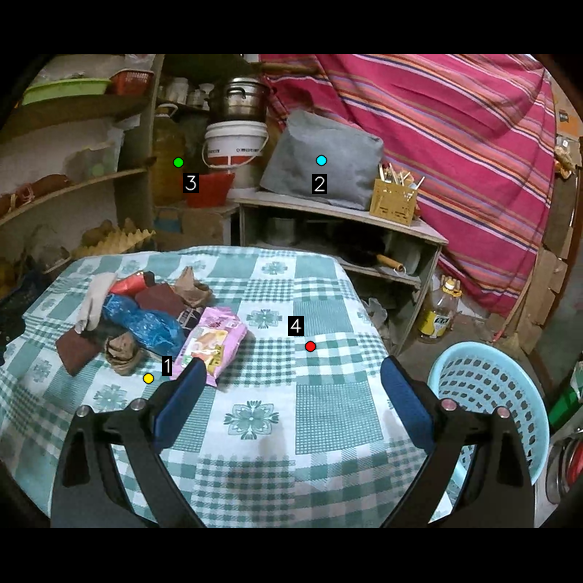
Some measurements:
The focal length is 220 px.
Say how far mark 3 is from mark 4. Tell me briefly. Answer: 101.7 cm
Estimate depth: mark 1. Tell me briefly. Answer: Depth: 19.8 cm.
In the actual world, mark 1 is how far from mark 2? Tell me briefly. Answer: Around 81.1 cm.
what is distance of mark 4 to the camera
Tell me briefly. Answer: Roughly 26.9 cm.
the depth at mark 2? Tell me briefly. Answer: 70.5 cm, roughly.
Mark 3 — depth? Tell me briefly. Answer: Depth: 80.8 cm.
